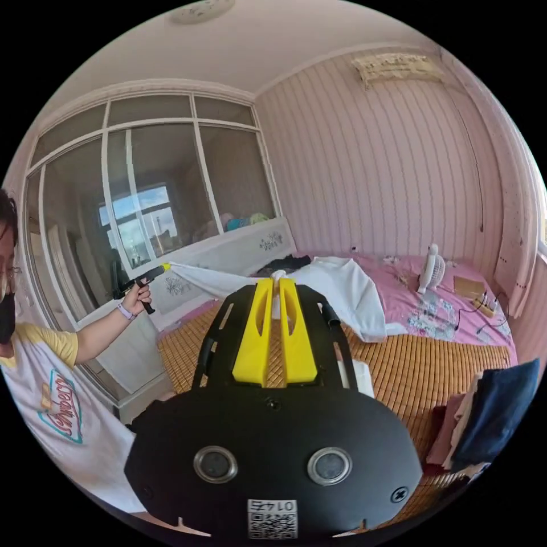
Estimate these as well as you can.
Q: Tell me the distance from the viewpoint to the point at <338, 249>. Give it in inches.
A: 60.8 inches
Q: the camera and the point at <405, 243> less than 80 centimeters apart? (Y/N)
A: N
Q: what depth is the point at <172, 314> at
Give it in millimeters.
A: 1109 millimeters
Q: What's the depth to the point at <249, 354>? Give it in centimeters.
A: 6.6 centimeters
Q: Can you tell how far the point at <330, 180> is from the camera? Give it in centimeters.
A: 124.8 centimeters
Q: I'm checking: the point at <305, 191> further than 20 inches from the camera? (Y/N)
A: Y
